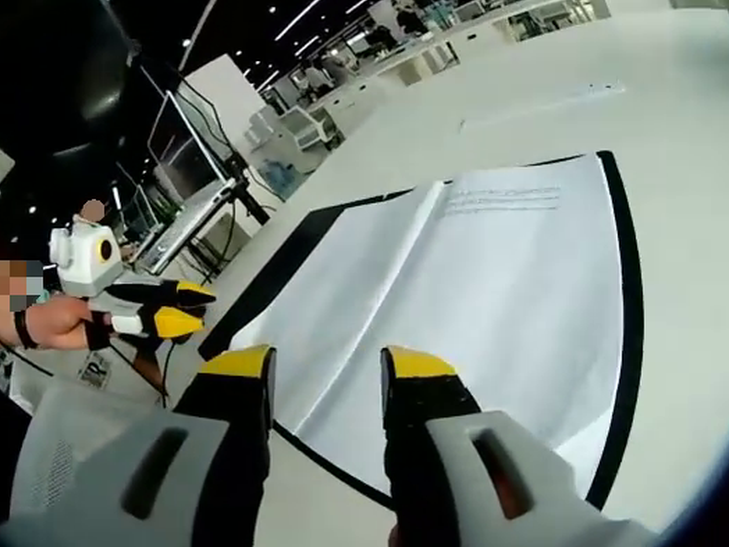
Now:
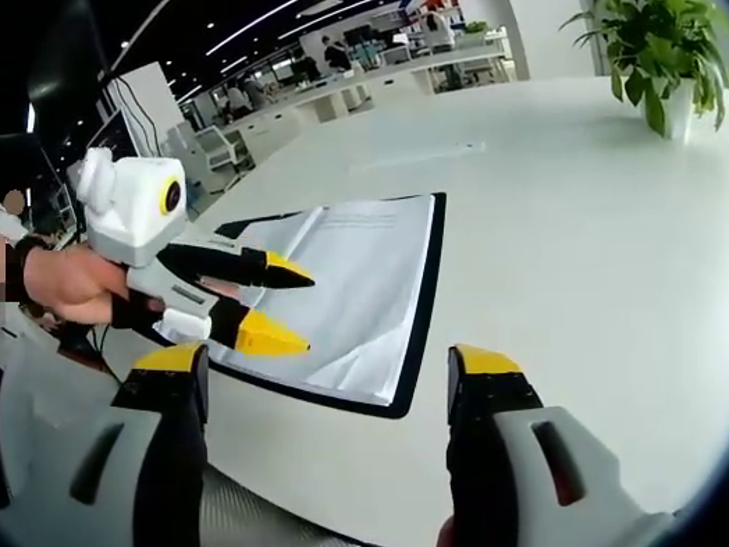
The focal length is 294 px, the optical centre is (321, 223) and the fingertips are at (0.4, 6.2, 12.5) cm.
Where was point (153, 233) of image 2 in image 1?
[97, 275]
